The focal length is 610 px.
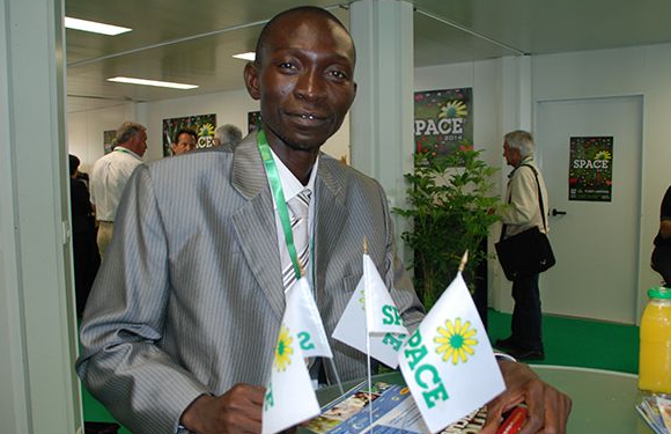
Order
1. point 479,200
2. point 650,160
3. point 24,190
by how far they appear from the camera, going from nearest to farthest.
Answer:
point 24,190 → point 479,200 → point 650,160

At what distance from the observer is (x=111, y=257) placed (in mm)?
1123

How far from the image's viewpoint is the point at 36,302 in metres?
2.38

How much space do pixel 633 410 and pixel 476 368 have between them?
569 mm

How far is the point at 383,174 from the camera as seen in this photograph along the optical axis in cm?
429

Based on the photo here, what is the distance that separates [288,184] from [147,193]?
28cm

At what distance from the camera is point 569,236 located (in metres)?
6.23

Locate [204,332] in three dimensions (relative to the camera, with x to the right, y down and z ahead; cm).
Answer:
(-24, 21, 112)

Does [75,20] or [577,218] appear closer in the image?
[75,20]

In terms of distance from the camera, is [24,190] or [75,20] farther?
[75,20]

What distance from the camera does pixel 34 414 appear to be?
240cm

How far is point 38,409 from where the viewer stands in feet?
7.93

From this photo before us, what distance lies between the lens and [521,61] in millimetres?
6226

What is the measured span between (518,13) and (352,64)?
3.89m

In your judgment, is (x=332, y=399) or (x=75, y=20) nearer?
(x=332, y=399)

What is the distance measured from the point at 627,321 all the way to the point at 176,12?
496 cm

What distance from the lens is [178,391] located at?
3.26 feet

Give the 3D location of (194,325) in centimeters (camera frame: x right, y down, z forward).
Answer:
(-26, 20, 113)

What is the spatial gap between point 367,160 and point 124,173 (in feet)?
7.71

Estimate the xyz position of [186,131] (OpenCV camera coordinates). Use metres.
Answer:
(-1.56, -0.90, 6.38)

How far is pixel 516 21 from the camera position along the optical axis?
4.91 meters

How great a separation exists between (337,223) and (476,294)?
13.0ft

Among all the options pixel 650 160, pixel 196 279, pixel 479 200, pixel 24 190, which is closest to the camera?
pixel 196 279
